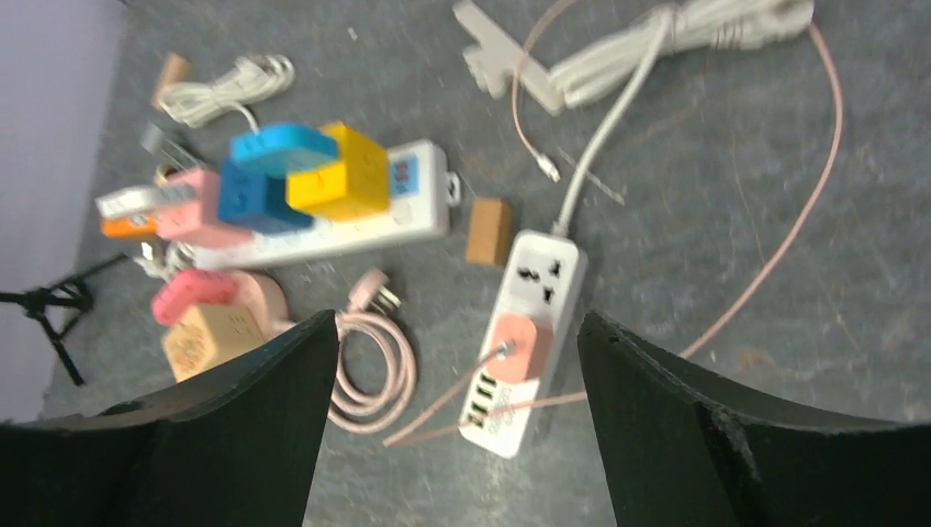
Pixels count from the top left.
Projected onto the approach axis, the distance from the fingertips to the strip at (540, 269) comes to 0.13 m.
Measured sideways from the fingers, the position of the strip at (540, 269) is 0.06 m to the right.
